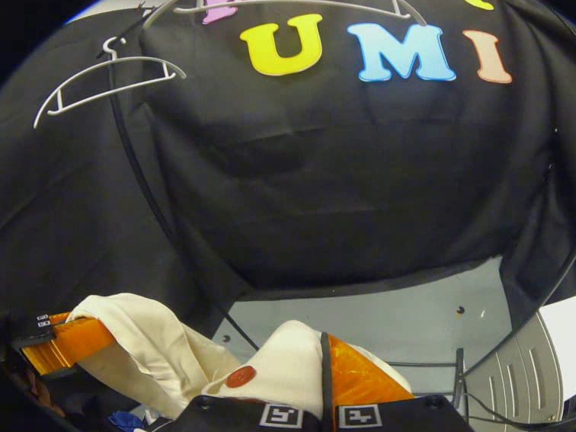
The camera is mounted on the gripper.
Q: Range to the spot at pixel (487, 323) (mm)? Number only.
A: 738
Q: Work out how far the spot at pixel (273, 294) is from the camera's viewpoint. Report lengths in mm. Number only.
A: 1277
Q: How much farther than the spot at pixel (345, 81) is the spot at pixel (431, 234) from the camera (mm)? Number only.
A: 253
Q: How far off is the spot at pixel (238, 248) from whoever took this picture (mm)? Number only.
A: 1111
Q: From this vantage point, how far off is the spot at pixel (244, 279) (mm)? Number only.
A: 1224
